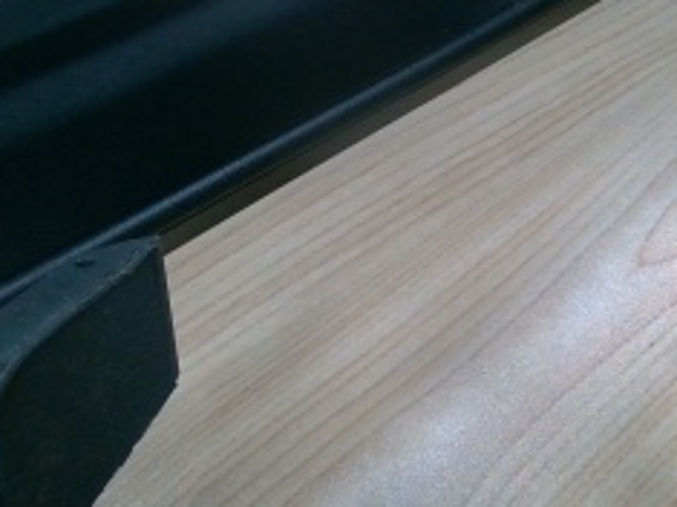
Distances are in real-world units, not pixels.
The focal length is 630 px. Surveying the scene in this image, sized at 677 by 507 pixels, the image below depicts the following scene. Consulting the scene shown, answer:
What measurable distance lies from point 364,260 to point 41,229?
0.109 m

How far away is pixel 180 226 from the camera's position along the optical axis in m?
0.226

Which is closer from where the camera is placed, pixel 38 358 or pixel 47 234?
pixel 38 358

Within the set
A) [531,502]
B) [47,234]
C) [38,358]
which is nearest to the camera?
[38,358]

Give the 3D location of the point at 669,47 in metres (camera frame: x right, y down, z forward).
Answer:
(0.146, -0.090, 0.256)

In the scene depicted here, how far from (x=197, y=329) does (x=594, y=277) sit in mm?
128

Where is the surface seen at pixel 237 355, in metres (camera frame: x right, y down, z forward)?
(-0.030, 0.031, 0.199)

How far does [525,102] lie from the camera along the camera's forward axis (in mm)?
249

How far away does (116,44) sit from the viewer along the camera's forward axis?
0.287m

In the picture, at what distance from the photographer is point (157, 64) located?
0.892 ft

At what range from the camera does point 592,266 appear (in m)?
0.196

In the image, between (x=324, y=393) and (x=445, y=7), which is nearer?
(x=324, y=393)

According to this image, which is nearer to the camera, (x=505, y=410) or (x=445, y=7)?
(x=505, y=410)

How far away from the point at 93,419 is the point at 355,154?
183mm

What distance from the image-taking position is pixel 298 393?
187 millimetres

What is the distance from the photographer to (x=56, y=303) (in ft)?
0.244

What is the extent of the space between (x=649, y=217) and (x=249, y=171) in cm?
14.2

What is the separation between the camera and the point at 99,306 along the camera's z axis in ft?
0.252

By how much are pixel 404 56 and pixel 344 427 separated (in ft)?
0.492

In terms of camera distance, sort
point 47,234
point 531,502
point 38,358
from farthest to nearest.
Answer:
point 47,234
point 531,502
point 38,358

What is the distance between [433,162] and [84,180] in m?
0.127

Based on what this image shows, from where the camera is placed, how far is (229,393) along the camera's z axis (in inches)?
7.53

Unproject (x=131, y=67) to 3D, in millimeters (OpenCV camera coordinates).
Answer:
(-88, -80, 274)
